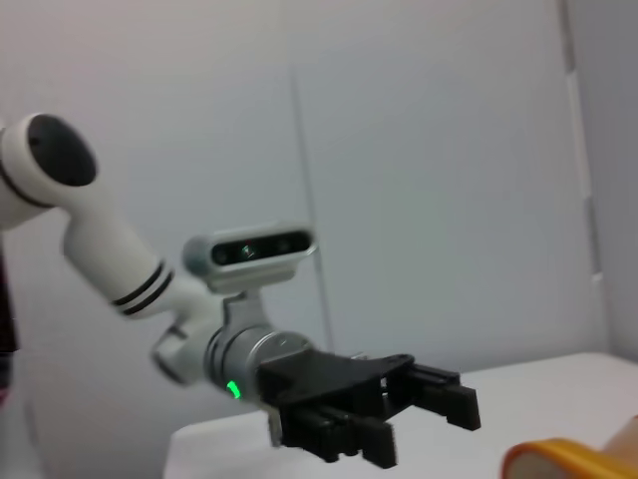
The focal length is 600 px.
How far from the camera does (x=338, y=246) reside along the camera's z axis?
0.826 m

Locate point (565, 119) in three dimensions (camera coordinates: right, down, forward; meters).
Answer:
(0.340, -0.172, 0.862)

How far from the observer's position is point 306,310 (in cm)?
83.0

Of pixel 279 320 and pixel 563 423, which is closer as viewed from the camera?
pixel 563 423

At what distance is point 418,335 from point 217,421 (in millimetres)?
296

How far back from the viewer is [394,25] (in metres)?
0.818

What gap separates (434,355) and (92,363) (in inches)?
18.19

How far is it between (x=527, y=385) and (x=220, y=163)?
49.0 centimetres

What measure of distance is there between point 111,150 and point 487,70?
517 mm

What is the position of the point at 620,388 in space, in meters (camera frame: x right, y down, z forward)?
(0.350, 0.176, 0.724)

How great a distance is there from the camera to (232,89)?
31.22 inches

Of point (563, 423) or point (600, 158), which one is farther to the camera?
point (600, 158)

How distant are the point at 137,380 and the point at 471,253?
487mm

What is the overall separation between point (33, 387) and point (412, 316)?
50.9 cm

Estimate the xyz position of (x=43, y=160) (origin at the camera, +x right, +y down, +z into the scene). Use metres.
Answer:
(-0.214, -0.061, 0.462)

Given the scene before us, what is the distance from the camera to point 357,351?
0.841 m

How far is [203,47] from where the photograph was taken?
0.785 metres

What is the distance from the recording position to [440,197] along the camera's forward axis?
0.843 m

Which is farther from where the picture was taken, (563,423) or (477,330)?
(477,330)

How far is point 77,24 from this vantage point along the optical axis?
0.762 metres

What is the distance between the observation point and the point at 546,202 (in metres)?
0.865
